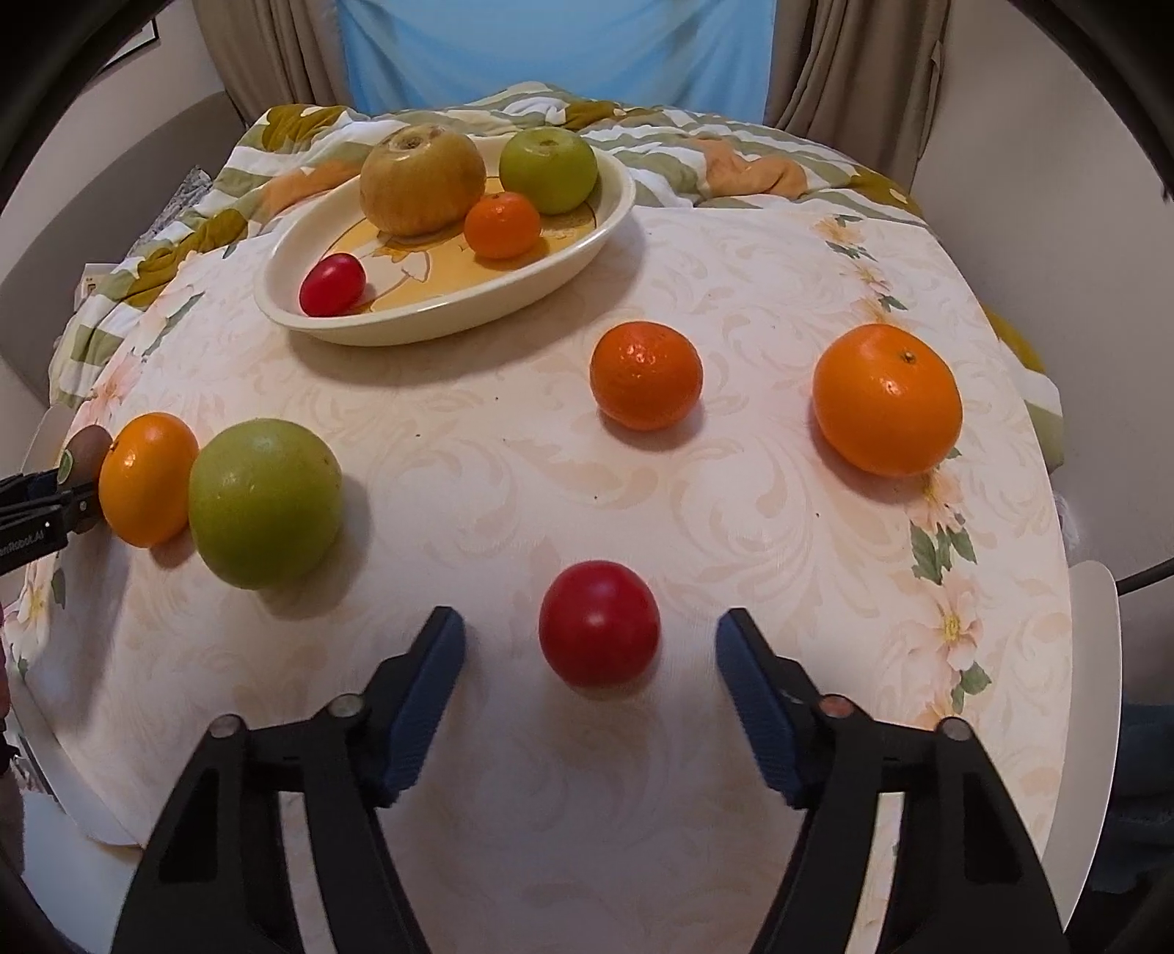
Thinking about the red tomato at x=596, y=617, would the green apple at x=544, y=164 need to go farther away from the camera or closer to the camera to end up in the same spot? closer
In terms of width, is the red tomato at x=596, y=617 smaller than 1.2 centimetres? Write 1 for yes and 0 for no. 0
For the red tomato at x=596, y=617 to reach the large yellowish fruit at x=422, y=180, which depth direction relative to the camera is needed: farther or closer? farther
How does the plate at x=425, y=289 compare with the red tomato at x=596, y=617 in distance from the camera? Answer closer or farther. farther
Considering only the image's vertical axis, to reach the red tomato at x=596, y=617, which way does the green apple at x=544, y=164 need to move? down
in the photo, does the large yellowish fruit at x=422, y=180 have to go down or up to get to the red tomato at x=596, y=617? down
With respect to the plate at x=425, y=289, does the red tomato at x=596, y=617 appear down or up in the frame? down
